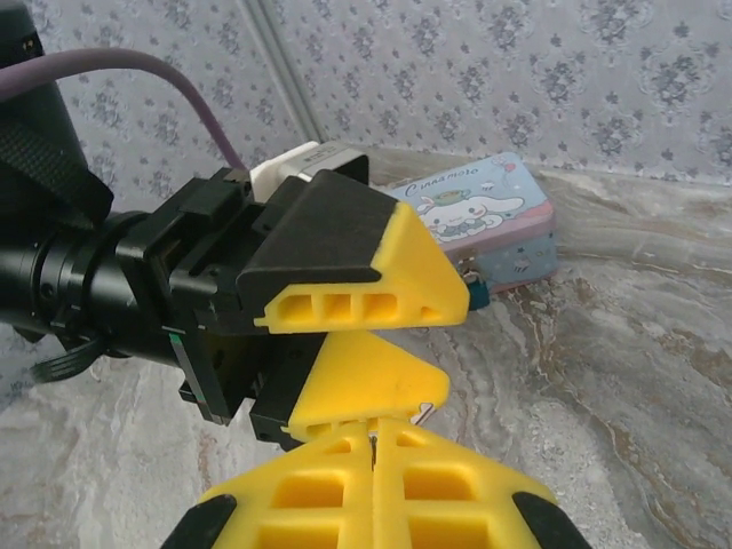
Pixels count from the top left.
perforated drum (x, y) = can't see any perforated drum
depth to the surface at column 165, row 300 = 13.6 cm
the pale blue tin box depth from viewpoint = 41.7 cm
